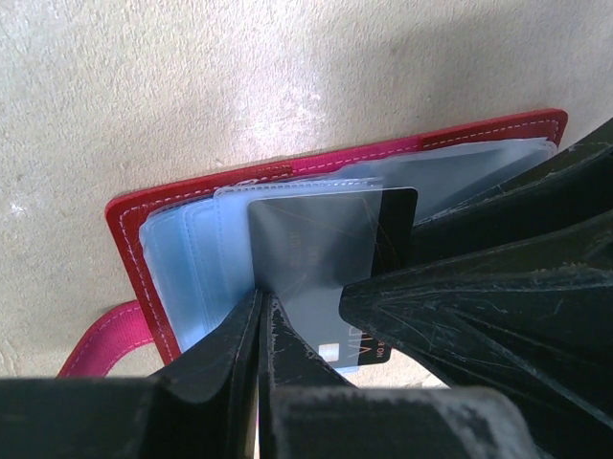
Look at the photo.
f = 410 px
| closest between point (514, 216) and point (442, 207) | point (514, 216) |
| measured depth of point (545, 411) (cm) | 11.2 |
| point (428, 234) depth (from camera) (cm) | 13.9 |
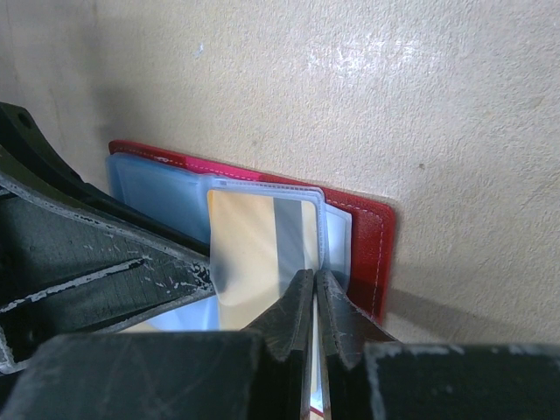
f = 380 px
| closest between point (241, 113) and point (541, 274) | point (541, 274) |
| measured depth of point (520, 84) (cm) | 9.3 |
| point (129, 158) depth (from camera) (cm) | 20.6 |
